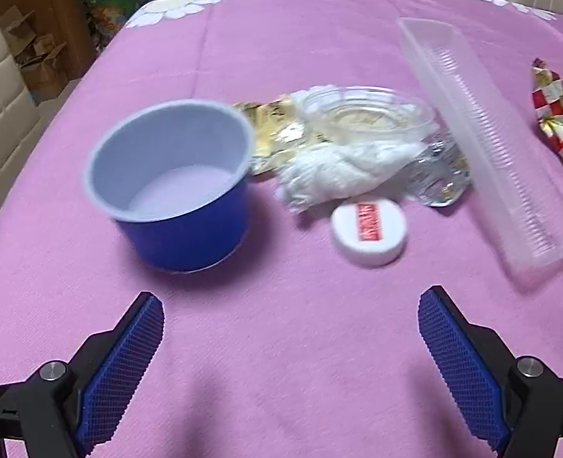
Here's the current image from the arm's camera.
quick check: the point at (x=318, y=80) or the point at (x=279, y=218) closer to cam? point at (x=279, y=218)
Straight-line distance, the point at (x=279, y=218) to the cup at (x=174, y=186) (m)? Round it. 0.06
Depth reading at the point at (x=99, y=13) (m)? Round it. 1.91
